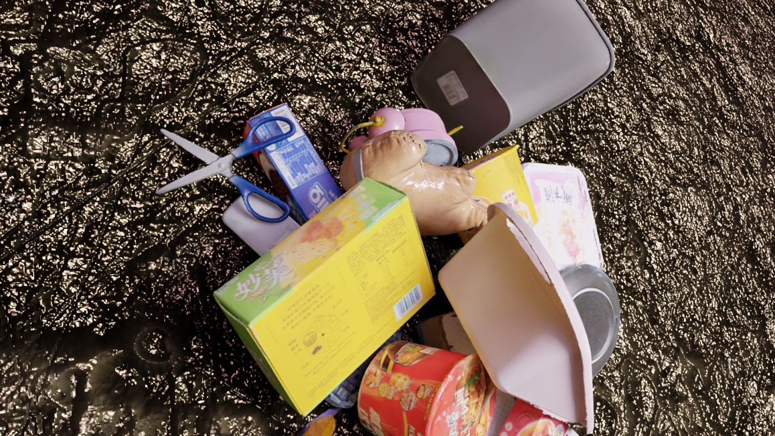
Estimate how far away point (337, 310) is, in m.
0.618
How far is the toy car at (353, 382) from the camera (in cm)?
71.6
